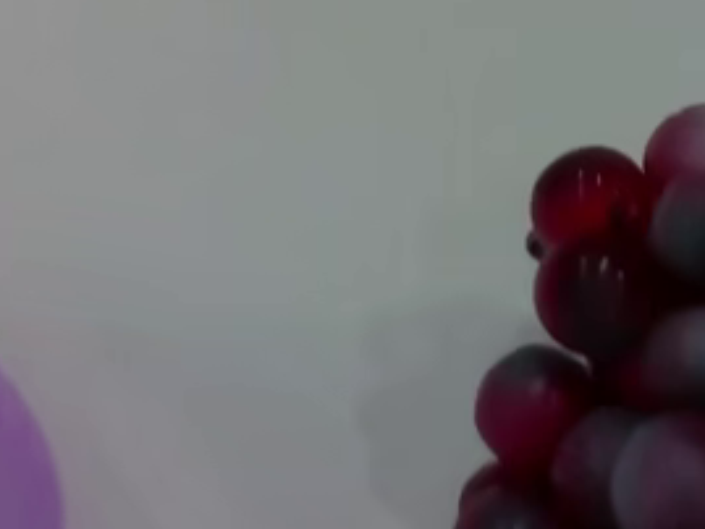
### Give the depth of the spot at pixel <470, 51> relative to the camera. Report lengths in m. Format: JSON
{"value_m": 0.349}

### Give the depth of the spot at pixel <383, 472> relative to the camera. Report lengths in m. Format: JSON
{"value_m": 0.260}

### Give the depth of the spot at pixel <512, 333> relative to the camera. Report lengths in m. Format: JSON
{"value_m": 0.286}

